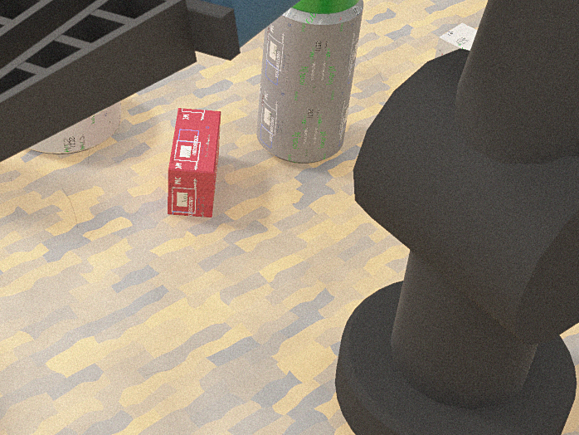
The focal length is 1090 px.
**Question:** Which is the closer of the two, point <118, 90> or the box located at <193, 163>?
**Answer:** Pretty sure it's point <118, 90>.

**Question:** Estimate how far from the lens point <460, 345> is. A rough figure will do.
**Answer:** That's 21 inches.

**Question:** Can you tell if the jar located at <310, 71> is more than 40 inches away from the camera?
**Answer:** No.

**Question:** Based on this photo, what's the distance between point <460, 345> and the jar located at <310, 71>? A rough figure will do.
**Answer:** 10 inches or so.

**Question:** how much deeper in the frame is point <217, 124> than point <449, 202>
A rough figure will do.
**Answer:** Depth difference is 10 inches.

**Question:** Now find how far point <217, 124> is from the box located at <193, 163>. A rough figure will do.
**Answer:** About 2 inches apart.

